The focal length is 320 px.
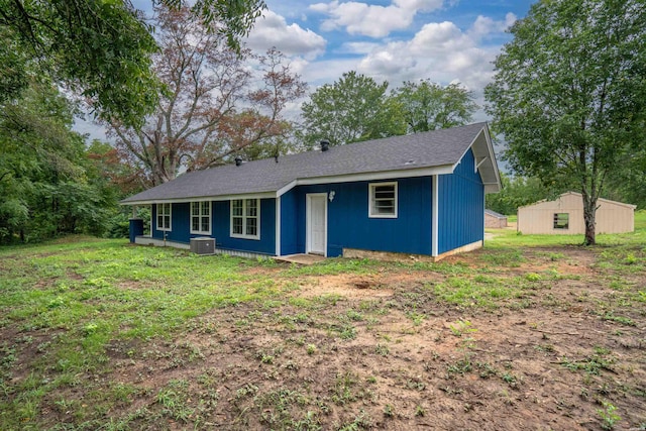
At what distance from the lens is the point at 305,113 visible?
32.3 metres

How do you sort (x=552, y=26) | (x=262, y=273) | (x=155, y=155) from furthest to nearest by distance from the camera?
(x=155, y=155) > (x=552, y=26) > (x=262, y=273)

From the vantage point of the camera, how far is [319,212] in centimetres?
1073

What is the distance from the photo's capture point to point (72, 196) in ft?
64.0

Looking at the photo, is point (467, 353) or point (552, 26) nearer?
point (467, 353)

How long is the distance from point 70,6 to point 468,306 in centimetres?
660

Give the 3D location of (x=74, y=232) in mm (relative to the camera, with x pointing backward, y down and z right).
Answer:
(-21594, 1164, -16877)

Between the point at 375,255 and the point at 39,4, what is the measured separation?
8.43m

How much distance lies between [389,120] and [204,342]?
27886 mm

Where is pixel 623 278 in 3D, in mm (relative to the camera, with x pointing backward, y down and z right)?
(-6375, 1253, 6013)

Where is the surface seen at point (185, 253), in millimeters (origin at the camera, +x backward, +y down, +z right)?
(-12023, 1449, -5204)

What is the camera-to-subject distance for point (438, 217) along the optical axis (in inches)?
336

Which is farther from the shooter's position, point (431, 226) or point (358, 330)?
point (431, 226)

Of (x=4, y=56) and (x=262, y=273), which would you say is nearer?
(x=4, y=56)

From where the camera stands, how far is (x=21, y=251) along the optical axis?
1437 centimetres

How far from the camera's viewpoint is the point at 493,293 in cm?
543

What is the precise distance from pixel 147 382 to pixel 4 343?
2.45 meters

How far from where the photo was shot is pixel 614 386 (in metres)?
2.62

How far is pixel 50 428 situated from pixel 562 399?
3921 mm

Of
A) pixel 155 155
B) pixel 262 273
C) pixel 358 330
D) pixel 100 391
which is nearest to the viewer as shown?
pixel 100 391

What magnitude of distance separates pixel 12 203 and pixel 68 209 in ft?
15.7

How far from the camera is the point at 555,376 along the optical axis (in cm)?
279

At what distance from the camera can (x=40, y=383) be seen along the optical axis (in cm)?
303
